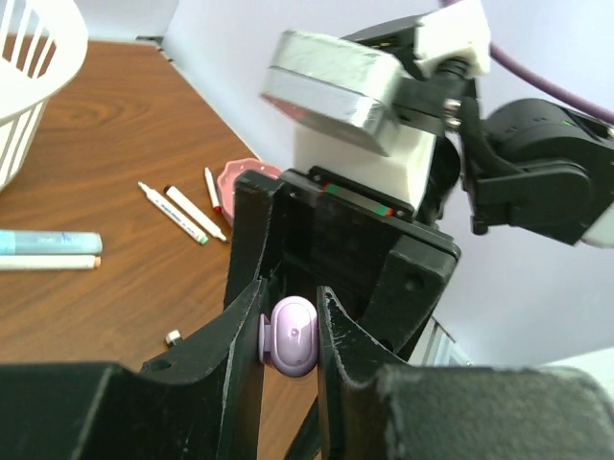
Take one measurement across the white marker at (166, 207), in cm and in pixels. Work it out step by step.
Physical size ≈ 11.4 cm
Edge pixels: (138, 182), (206, 242)
Size in the image = √((206 - 138)² + (242 - 182)²) = 91 px
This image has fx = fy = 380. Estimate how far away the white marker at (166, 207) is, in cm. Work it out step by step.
Depth = focal length × physical size / size in the image = 380 × 11.4 / 91 = 47.6 cm
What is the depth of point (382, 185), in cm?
15.3
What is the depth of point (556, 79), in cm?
48.7
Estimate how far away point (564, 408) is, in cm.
3.1
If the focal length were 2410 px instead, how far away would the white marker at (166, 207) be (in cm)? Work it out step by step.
Depth = focal length × physical size / size in the image = 2410 × 11.4 / 91 = 301.9 cm
